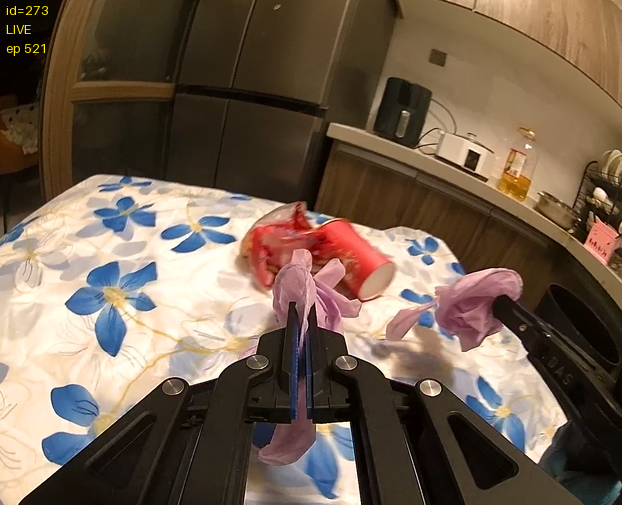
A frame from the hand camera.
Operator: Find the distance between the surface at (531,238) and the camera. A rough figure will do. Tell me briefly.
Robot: Roughly 72cm from the viewpoint.
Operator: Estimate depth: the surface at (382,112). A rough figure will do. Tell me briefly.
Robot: Maybe 106cm.
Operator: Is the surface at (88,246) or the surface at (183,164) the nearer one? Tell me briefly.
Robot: The surface at (88,246) is the nearer one.
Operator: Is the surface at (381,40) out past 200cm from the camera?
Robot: No
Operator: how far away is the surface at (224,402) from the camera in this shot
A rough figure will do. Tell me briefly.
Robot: Approximately 6cm.
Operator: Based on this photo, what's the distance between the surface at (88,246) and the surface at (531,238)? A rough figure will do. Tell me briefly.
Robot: roughly 115cm
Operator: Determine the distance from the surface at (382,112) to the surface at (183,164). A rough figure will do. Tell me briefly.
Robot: 92cm
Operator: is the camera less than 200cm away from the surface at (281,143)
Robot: Yes
